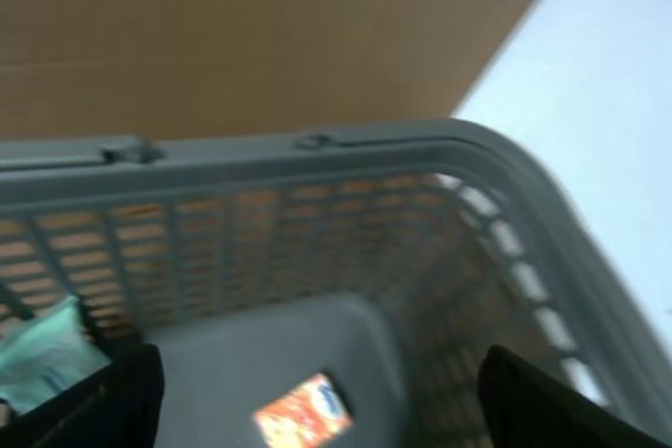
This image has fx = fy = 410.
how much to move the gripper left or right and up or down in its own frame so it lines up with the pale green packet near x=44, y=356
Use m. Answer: It's 0.20 m to the left and 0.14 m down.
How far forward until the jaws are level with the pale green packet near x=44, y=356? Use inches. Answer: Estimated 6 in.
